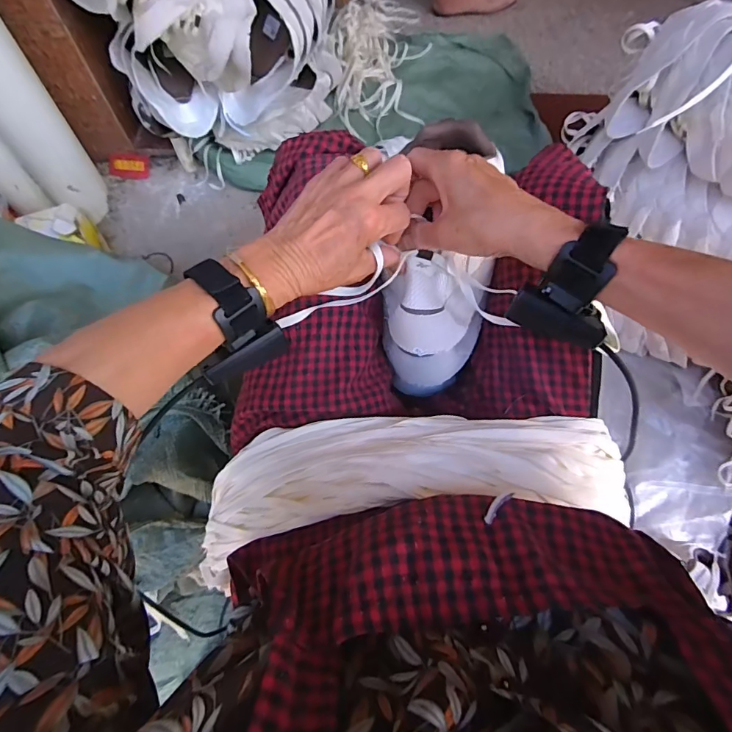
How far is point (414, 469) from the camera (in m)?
0.329
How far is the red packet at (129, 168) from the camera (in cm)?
96.9
